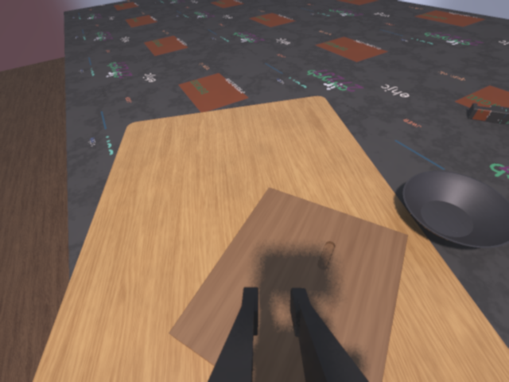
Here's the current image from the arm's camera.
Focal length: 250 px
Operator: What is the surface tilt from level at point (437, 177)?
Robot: About 49 deg
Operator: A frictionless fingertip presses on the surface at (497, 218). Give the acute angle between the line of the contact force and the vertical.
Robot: About 43 deg
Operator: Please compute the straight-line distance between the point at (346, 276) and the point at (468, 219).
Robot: About 155 mm
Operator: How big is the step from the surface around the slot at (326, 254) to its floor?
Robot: About 4 mm
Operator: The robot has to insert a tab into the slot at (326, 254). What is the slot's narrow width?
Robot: About 9 mm
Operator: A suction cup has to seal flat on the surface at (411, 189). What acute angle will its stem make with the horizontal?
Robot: About 44 deg
